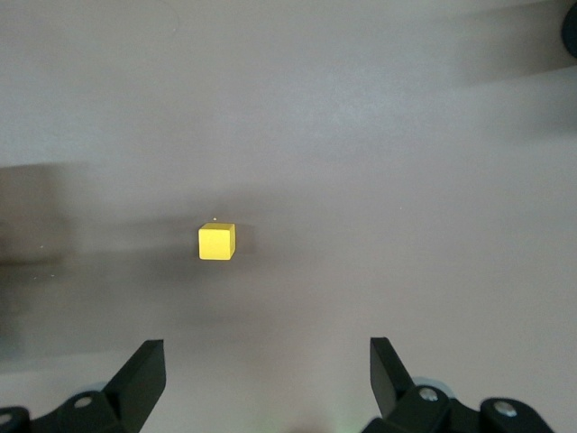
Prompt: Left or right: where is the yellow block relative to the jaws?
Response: left

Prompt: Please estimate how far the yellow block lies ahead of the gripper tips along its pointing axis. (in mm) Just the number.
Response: 376

